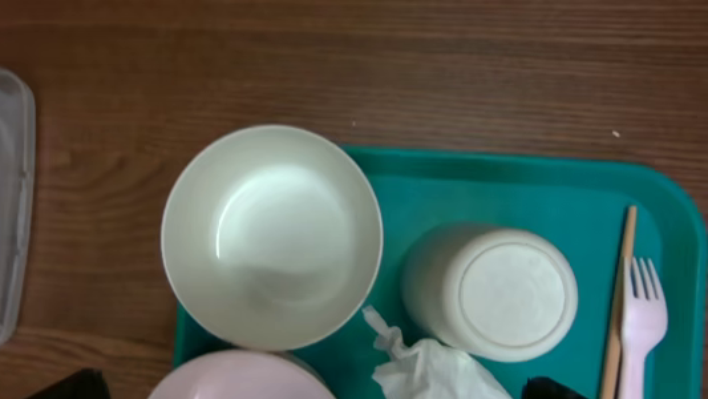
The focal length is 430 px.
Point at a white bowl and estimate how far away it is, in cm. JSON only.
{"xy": [271, 225], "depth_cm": 27.4}
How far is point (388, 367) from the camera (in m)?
0.22
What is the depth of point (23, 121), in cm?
29.0
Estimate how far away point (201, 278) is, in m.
0.25
